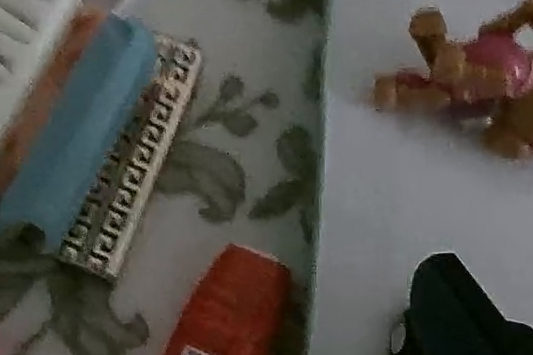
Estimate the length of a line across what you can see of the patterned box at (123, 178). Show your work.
Actual size ≈ 7.8 cm
Edge pixels: (85, 271), (181, 41)
Size in pixels = √((181 - 85)² + (271 - 41)²) = 249 px
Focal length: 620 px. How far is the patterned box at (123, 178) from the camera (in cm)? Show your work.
Depth = focal length · actual size / size in pixels = 620 · 7.8 / 249 = 19.4 cm
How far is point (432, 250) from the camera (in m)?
0.185
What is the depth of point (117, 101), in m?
0.161
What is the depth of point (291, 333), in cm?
17.6
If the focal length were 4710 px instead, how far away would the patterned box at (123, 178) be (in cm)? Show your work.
Depth = focal length · actual size / size in pixels = 4710 · 7.8 / 249 = 147.5 cm
